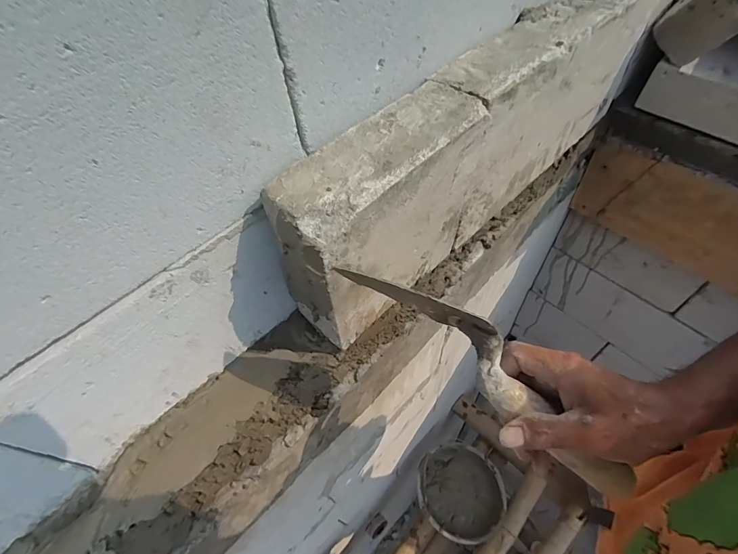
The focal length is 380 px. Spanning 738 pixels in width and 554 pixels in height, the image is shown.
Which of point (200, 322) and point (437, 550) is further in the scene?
point (437, 550)

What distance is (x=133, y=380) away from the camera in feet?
1.124

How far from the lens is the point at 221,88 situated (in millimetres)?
257

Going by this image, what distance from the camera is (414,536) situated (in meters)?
1.258

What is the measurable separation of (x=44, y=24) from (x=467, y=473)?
55.09 inches

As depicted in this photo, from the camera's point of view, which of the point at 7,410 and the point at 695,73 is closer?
the point at 7,410

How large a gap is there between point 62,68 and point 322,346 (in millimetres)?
326

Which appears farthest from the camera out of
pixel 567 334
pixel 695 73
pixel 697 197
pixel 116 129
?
pixel 567 334

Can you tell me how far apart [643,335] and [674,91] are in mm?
585

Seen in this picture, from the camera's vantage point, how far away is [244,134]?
0.288 meters

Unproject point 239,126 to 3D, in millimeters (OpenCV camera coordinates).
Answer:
(-95, -110, 282)

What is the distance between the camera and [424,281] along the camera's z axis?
49.6 centimetres

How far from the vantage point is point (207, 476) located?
38.5 centimetres

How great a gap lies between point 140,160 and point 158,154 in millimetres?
11

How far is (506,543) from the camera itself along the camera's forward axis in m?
1.144

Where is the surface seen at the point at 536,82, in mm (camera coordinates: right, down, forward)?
(177, -205, 406)

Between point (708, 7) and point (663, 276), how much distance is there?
19.51 inches

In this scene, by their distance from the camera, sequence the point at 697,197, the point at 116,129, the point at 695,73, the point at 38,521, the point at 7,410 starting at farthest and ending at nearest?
the point at 697,197 > the point at 695,73 > the point at 38,521 > the point at 7,410 > the point at 116,129

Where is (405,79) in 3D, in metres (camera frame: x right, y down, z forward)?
(0.036, -0.195, 0.379)

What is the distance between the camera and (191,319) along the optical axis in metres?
0.351

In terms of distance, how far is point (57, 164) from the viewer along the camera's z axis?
216 millimetres

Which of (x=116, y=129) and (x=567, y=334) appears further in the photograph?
(x=567, y=334)

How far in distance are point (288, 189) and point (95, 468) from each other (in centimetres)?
32.9
